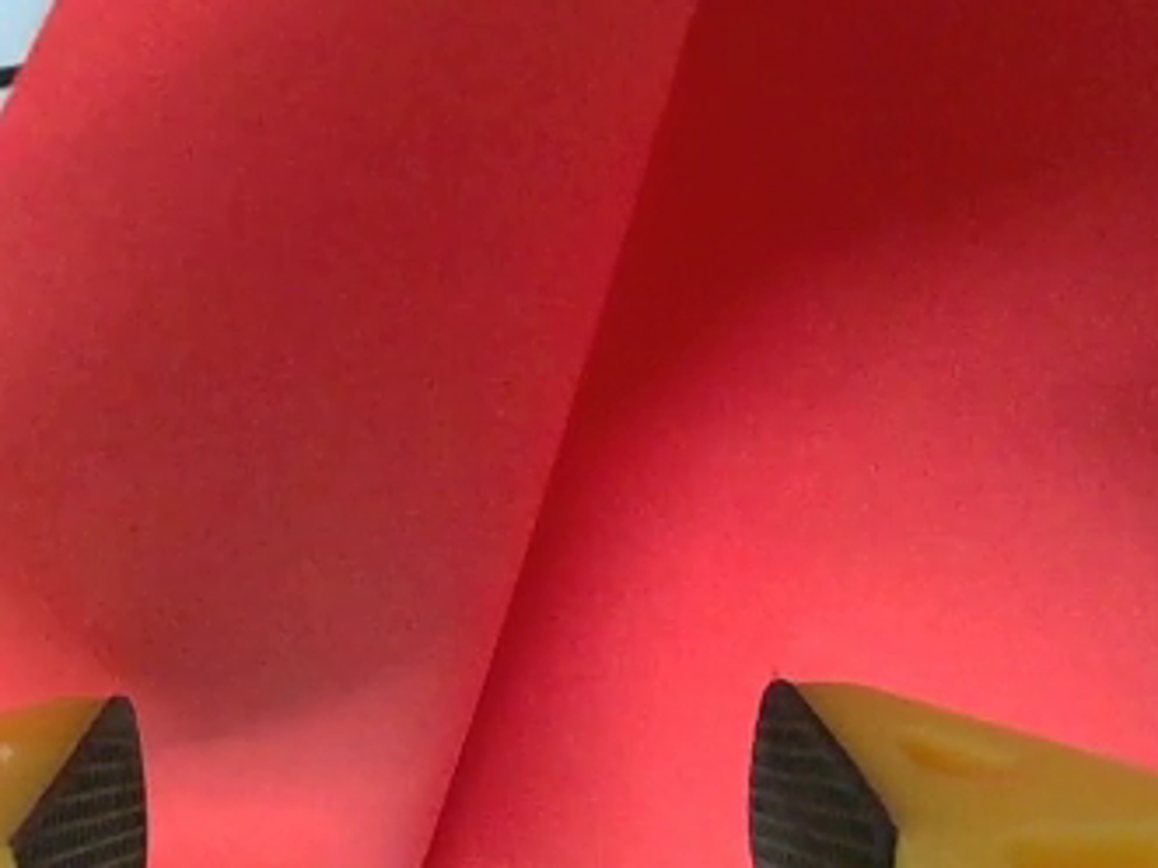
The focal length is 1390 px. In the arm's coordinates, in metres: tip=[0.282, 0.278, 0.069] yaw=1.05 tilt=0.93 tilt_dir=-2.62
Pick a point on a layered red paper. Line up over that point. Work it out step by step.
Layered red paper: at (774, 99)
Going straight down, the gripper lands at: (901, 591)
Offset right in the image ≈ -0.012 m
Offset up in the image ≈ 0.046 m
Image right, in the arm's axes = (cos(yaw), sin(yaw)) = (cos(1.05), sin(1.05)) = (0.498, 0.867)
Image up, in the arm's axes = (-sin(yaw), cos(yaw)) = (-0.867, 0.498)
Move = offset right × image right + offset up × image up = -0.012 × (0.498, 0.867) + 0.046 × (-0.867, 0.498) = (-0.046, 0.013) m
Goal = tip + move = (0.282, 0.278) + (-0.046, 0.013) = (0.236, 0.291) m
Distance to move = √((-0.046)² + 0.013²) = 0.048 m
Already lined up (within 0.02 m)? 0.048 ≥ 0.02, so no
